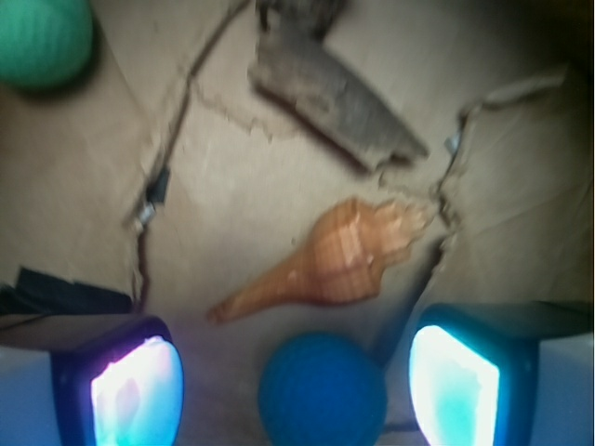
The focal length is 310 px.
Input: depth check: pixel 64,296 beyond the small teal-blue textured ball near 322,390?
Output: Yep
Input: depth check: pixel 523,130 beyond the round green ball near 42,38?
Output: Yep
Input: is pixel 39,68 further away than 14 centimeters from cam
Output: Nope
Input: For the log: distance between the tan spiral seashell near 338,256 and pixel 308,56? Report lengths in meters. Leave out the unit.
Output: 0.066
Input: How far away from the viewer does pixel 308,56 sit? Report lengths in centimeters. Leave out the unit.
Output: 9.9
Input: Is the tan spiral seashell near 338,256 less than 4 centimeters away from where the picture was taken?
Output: Nope
